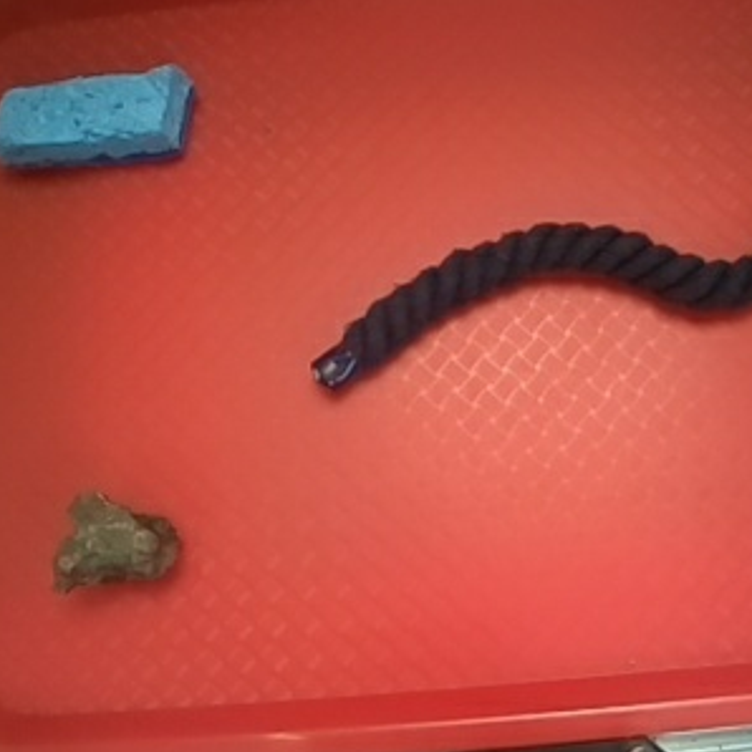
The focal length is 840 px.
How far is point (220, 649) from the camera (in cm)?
28.0
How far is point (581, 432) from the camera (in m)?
0.287
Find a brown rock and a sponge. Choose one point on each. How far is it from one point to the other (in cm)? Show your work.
Brown rock: pixel (114, 543), depth ≈ 26.3 cm
Sponge: pixel (94, 114), depth ≈ 28.6 cm
Difference across the image ≈ 15.2 cm
Depth difference = 28.6 - 26.3 = 2.3 cm
Straight-line distance = √(difference across the image² + depth difference²) = √(15.2² + 2.3²) = 15.4 cm
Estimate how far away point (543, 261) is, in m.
0.283
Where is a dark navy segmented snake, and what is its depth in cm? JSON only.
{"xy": [604, 268], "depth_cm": 28.3}
